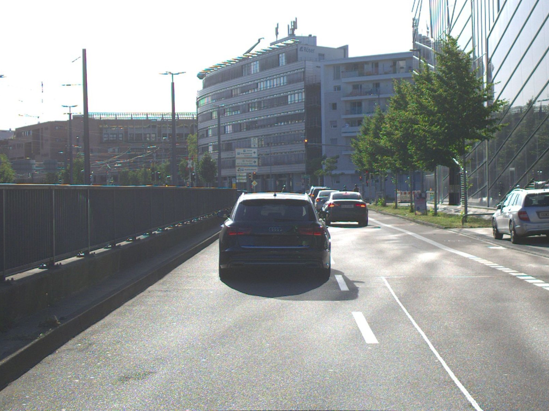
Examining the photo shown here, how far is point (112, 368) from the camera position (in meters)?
9.68

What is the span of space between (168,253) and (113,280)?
6.07m

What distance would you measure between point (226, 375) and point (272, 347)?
1.55 m

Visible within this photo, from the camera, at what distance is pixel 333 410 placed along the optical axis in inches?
313

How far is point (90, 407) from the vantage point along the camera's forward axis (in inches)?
312

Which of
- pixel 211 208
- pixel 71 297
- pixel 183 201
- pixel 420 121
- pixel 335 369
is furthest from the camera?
pixel 420 121

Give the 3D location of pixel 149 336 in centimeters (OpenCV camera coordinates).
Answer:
(-125, 130, 1174)

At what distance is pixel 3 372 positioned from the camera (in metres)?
8.77

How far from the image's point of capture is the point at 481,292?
16617mm

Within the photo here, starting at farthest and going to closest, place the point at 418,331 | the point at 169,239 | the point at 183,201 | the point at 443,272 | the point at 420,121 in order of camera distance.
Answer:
the point at 420,121 > the point at 183,201 > the point at 169,239 > the point at 443,272 > the point at 418,331

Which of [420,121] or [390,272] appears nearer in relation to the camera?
[390,272]

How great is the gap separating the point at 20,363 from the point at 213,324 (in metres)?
3.73

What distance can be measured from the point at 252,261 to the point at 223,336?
21.4ft

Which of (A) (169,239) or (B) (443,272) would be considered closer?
(B) (443,272)

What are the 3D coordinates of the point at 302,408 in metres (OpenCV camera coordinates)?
(0.19, 1.38, 8.05)

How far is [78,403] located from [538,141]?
228 ft

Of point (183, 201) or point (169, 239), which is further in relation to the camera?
point (183, 201)

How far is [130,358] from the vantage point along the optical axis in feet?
33.4

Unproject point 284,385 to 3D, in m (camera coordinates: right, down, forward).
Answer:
(0.08, 1.36, 8.89)

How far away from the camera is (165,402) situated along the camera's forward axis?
26.7 ft

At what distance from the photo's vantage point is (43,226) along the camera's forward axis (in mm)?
13503

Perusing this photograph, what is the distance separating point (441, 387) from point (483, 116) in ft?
124

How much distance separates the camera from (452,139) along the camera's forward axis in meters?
46.1
